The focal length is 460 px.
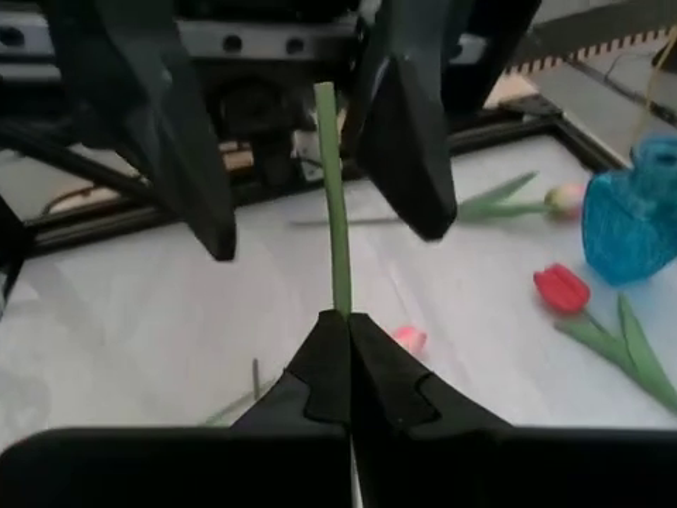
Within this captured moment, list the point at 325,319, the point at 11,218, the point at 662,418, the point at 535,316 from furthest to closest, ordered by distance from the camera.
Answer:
the point at 11,218
the point at 535,316
the point at 662,418
the point at 325,319

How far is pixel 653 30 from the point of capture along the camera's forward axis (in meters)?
2.719

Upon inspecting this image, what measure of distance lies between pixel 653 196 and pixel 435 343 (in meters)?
0.207

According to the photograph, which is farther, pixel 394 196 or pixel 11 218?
pixel 11 218

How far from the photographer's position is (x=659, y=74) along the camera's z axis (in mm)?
2395

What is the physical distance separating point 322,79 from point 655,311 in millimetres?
392

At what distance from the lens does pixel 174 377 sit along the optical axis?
425mm

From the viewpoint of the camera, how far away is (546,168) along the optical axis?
57.8cm

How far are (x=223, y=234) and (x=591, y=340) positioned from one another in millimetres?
390

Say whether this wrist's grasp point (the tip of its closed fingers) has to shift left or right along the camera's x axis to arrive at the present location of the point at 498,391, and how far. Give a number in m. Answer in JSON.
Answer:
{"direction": "right", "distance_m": 0.128}

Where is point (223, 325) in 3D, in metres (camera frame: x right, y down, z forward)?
(-0.119, 0.074, 0.464)

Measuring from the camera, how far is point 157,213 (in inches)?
23.25

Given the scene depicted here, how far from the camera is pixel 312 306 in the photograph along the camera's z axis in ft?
1.536

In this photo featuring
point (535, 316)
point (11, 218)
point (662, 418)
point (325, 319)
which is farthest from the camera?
point (11, 218)

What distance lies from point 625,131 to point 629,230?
2037 mm

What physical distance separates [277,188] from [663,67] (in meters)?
2.636

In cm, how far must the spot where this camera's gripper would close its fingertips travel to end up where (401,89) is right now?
7.0

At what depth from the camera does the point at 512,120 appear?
643mm

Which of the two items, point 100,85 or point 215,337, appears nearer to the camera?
point 100,85

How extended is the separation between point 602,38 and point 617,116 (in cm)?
86.4

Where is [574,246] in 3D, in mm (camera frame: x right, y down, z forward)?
(238, -8, 484)

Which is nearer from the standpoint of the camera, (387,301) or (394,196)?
(394,196)

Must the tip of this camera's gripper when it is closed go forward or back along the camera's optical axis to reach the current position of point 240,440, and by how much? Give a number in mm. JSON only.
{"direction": "back", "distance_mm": 75}

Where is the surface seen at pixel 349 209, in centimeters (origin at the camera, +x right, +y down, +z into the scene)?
(1.1, -5.5, 57.1)

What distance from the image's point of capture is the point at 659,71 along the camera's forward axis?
7.936 ft

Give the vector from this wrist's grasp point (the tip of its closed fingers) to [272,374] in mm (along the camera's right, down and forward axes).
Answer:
(-63, 92, 307)

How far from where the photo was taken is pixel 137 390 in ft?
1.374
